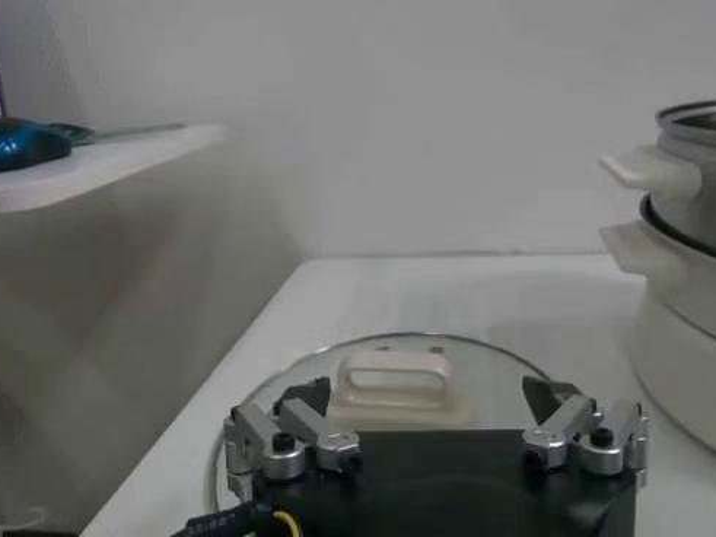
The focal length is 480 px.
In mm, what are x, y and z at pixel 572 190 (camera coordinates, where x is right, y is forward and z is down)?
(292, 626, -106)

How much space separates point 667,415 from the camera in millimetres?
350

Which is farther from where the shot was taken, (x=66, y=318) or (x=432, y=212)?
(x=66, y=318)

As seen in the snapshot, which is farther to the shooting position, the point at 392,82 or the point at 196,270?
the point at 196,270

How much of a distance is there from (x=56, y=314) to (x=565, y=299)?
84.1cm

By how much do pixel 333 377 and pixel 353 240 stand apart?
0.308m

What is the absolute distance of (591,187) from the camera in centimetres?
61.9

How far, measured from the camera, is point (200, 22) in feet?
2.117

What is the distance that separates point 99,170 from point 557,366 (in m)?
0.420

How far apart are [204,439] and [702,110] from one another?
501 mm

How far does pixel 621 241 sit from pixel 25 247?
0.893 m

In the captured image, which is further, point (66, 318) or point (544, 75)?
point (66, 318)

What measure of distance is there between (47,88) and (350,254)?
493mm

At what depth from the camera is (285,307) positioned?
1.963 feet

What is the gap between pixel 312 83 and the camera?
25.43 inches

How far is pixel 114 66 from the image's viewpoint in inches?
27.30

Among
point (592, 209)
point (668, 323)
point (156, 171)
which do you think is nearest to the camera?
point (668, 323)

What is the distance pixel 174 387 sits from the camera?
2.947 ft

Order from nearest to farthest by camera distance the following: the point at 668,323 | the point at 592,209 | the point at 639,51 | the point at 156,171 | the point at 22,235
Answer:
the point at 668,323 → the point at 639,51 → the point at 592,209 → the point at 156,171 → the point at 22,235

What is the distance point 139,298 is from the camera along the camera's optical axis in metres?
0.835

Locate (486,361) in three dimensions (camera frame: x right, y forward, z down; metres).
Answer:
(0.123, 0.445, 0.088)

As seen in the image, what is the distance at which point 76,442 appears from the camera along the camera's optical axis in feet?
3.303

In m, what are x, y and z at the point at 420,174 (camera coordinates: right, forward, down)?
(0.089, 0.663, -0.130)
